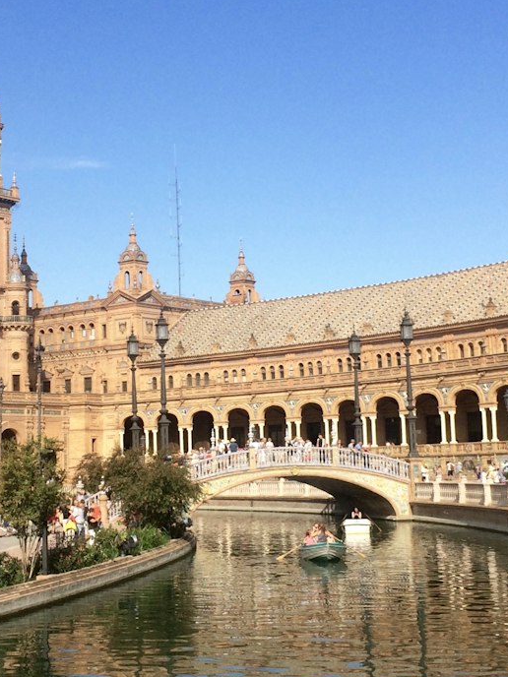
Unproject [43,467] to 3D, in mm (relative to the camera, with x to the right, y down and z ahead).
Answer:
(-5222, 3223, 28322)

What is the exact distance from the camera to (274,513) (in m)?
66.9

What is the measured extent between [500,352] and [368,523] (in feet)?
109

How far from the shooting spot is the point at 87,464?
5958cm

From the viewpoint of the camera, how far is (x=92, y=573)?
2964 centimetres

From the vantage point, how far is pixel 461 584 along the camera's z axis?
96.0 feet

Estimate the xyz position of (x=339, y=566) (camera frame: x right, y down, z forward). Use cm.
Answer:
(256, 691, 3520)

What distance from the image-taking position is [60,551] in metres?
30.6

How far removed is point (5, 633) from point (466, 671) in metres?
9.20

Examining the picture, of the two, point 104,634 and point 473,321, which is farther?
point 473,321

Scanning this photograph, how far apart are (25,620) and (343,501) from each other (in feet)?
135

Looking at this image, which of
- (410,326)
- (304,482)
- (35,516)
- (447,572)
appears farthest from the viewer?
(304,482)

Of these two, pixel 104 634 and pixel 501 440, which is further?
pixel 501 440

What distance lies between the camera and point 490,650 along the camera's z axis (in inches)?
783

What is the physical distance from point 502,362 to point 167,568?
4127cm

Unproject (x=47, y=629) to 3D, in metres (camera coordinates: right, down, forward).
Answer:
(-4.17, 5.88, 23.08)

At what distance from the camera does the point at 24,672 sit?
1846cm

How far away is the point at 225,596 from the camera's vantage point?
28606 mm

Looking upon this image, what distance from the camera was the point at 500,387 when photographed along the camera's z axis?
73.2m

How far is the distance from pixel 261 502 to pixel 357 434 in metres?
13.7

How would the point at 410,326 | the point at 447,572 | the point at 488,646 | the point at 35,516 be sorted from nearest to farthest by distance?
the point at 488,646
the point at 35,516
the point at 447,572
the point at 410,326

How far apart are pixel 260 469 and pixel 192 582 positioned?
856 inches

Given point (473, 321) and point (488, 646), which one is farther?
point (473, 321)
